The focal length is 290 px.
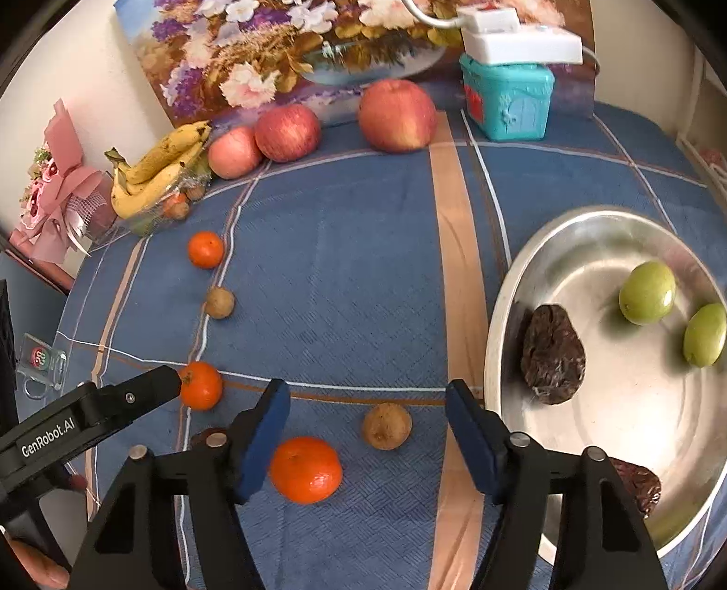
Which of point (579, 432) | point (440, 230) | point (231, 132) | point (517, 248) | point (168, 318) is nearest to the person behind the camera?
point (579, 432)

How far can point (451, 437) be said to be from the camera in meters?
0.134

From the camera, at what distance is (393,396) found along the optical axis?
15.3 cm

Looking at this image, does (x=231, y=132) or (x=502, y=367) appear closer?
(x=502, y=367)

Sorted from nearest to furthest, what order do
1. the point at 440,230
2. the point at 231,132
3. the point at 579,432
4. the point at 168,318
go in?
1. the point at 579,432
2. the point at 440,230
3. the point at 168,318
4. the point at 231,132

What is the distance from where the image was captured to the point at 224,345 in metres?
0.202

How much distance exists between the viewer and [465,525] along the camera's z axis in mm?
107

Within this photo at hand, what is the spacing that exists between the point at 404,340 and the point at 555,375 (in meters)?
0.089

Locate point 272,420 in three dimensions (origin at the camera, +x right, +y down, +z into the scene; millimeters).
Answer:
(-32, 43, 88)

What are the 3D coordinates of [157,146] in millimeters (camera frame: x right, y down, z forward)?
(-271, -201, 263)

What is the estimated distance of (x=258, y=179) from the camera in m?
0.294

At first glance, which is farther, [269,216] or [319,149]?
[319,149]

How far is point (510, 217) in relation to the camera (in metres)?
0.178

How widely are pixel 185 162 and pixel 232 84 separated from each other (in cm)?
12.1

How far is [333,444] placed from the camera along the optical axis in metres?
0.149

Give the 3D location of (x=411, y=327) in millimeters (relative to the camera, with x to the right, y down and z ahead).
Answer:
(29, 19, 169)

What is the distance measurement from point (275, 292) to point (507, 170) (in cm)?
21.6

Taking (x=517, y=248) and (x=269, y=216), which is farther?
(x=269, y=216)

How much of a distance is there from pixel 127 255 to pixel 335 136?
371 millimetres

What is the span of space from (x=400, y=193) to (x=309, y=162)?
0.125 m

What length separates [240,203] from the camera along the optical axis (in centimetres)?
28.0

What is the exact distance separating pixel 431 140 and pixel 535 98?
0.381ft

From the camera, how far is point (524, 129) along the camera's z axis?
212 millimetres
